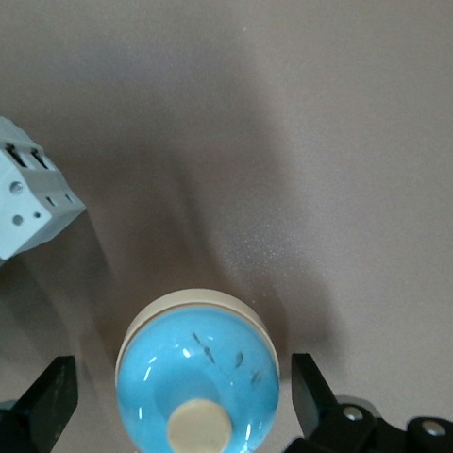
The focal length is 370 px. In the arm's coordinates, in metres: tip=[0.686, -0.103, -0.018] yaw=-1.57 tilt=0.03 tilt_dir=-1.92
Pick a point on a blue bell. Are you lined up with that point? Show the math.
Blue bell: pixel (197, 373)
Going straight down, the gripper lands at: (183, 360)
Error right in the picture ~ 0.006 m
Error up in the picture ~ 0.020 m, ignoring height (the point only appears below the landing spot because of the viewpoint)
Picture right, in the arm's axes = (cos(yaw), sin(yaw)) = (cos(-1.57), sin(-1.57)) = (0.001, -1.000)
Picture up, in the arm's axes = (-sin(yaw), cos(yaw)) = (1.000, 0.001)
Move = error right * picture right + error up * picture up = 0.006 * (0.001, -1.000) + 0.020 * (1.000, 0.001) = (0.020, -0.006) m
New position = tip + move = (0.686, -0.103) + (0.020, -0.006) = (0.706, -0.109) m
Length of the move = sqrt(0.020**2 + (-0.006)**2) = 0.021 m
Lined up (within 0.02 m)? 0.021 >= 0.02, so no
